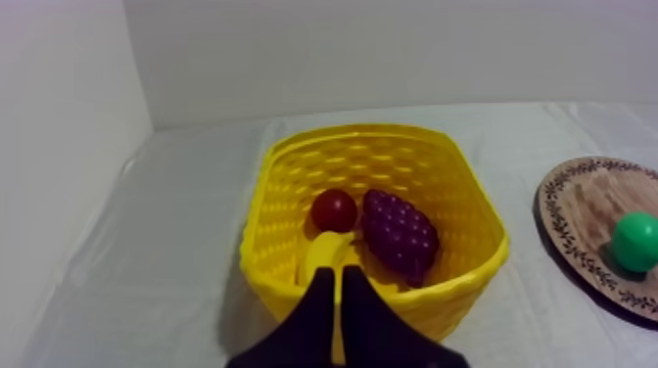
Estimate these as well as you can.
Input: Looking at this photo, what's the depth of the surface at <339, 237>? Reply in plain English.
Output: Depth: 38.9 centimetres.
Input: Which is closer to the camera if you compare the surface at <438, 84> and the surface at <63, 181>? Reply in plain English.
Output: The surface at <63, 181> sits closer.
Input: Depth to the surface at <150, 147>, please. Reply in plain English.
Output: I'd estimate 66.7 centimetres.
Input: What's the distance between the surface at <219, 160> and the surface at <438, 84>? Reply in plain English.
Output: Around 41.3 centimetres, point to point.
